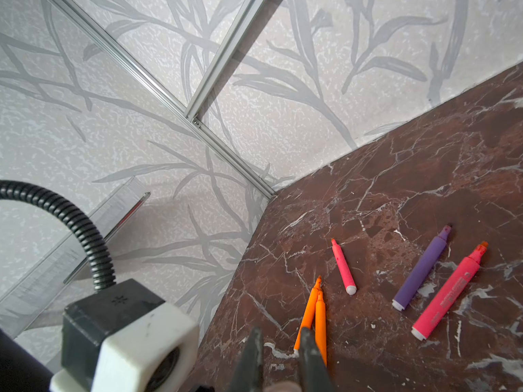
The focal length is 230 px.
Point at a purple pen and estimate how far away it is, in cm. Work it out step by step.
Position in the image: (425, 263)
Opposite edges: (396, 309), (450, 225)
Apparent span = √((450 - 396)² + (309 - 225)²) = 100 px
Physical span ≈ 12.1 cm
Distance = focal length × physical span / apparent span = 230 × 12.1 / 100 = 27.8 cm
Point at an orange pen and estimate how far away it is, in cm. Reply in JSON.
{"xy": [307, 320], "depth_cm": 36.8}
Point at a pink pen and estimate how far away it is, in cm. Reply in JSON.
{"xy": [350, 287], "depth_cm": 34.2}
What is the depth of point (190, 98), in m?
0.75
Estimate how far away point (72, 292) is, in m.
0.53
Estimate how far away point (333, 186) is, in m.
0.58
